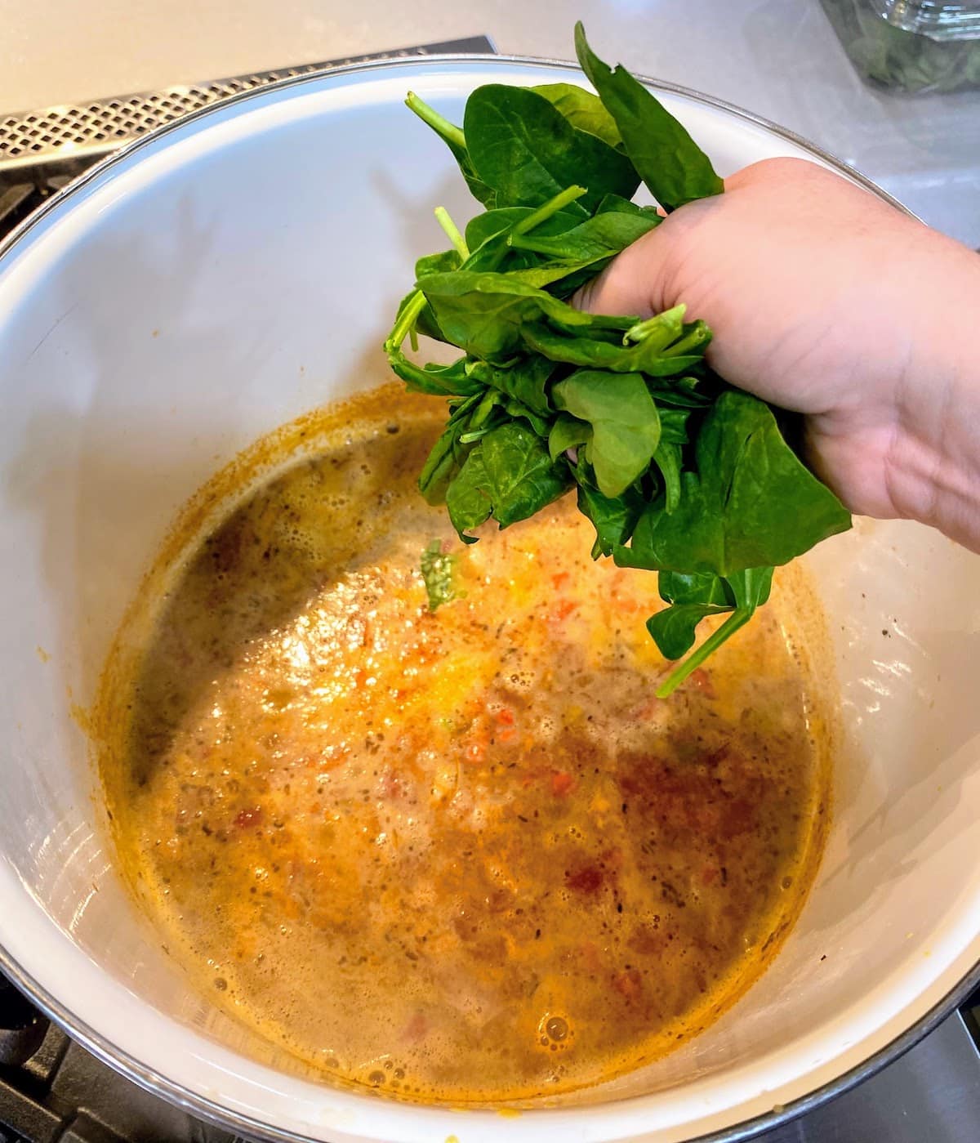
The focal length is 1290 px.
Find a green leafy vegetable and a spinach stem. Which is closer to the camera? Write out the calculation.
Green leafy vegetable: at (595, 368), depth ≈ 30.4 cm
Spinach stem: at (705, 650), depth ≈ 37.0 cm
Compare the depths: 30.4 < 37.0
Closer to the camera: green leafy vegetable
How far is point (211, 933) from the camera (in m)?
0.415
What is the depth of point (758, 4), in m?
0.512
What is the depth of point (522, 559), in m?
0.486
